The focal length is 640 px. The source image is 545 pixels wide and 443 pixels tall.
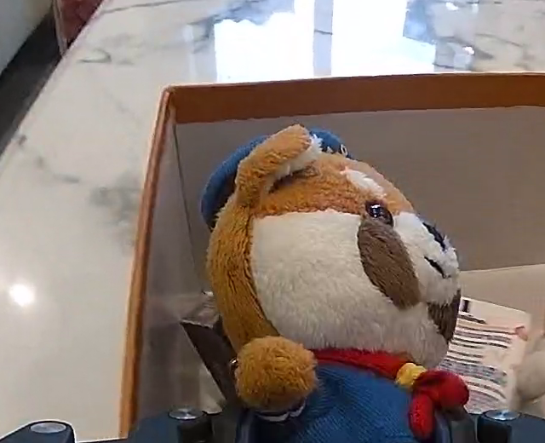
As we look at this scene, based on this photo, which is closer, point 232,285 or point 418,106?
point 232,285

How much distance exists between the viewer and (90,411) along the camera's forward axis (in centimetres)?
26.4

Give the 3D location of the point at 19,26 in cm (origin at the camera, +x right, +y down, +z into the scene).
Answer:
(-51.8, -38.9, 117.4)

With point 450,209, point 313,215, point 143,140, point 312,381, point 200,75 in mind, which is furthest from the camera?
point 200,75

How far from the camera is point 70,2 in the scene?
1322 mm

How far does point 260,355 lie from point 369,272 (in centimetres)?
3.2

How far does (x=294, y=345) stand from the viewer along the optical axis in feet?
0.366

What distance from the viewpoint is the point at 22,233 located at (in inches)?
13.98

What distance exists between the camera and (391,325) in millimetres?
127

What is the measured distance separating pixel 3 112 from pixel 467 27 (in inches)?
39.31

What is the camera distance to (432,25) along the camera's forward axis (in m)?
0.553

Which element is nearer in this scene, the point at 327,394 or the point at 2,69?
the point at 327,394

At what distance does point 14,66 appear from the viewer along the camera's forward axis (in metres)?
1.358

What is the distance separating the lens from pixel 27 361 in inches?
11.24

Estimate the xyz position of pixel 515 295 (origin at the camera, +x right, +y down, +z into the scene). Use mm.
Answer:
(120, 36, 297)

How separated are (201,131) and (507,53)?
36.8 centimetres

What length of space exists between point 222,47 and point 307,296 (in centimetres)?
43.5

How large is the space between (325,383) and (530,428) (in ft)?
0.134

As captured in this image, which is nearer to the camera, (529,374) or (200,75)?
(529,374)

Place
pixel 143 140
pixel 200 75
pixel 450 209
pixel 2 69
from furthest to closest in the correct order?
pixel 2 69
pixel 200 75
pixel 143 140
pixel 450 209

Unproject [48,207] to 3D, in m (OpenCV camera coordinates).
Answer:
(-0.137, -0.009, 0.373)

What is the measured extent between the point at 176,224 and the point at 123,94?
26.7cm

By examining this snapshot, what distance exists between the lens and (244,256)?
0.437 ft
